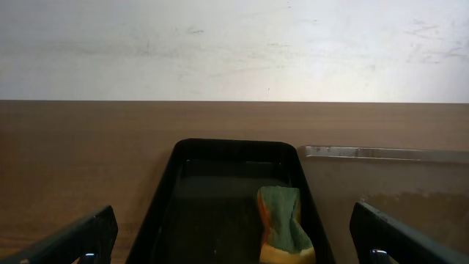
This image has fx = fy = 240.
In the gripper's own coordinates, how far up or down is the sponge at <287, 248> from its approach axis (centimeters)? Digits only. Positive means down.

13.7

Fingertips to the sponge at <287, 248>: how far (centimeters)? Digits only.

17.3

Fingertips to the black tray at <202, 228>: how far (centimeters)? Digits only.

21.3

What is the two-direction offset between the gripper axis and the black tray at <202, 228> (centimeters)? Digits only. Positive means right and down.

-3.9, 15.8

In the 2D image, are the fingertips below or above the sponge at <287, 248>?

above

